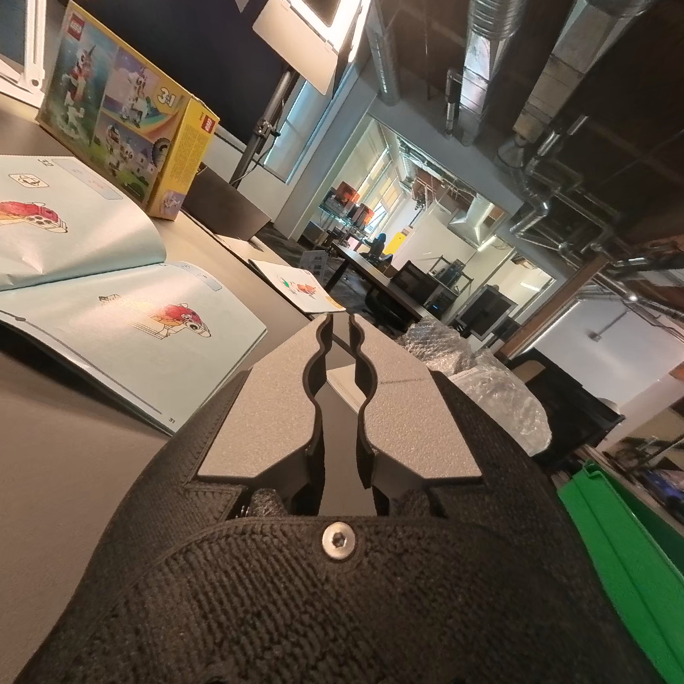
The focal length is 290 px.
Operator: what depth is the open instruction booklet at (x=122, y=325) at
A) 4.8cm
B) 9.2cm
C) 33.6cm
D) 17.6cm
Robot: D
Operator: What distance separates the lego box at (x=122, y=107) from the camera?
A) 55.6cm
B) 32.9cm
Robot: B
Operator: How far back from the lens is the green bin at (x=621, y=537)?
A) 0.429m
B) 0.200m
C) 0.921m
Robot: B
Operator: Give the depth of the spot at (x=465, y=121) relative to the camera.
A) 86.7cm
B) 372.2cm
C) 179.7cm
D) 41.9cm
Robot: B
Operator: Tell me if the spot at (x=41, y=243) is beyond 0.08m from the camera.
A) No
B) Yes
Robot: B
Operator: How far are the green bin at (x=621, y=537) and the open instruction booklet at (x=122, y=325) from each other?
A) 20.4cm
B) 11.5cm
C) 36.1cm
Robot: C
